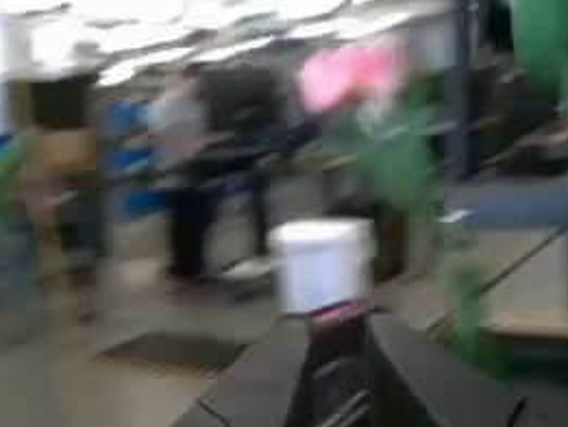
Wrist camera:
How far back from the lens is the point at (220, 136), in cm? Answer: about 406.4 centimeters
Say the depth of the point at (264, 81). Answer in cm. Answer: about 411.2 centimeters
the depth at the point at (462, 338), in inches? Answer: about 23.9 inches
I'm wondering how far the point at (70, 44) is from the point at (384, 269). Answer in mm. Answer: about 3170 millimeters
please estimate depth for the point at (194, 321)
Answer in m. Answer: about 4.052 meters
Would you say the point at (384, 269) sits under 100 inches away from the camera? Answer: no
